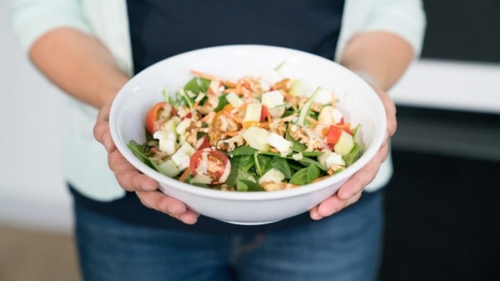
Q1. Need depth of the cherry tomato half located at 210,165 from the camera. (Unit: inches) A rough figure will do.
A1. 31in.

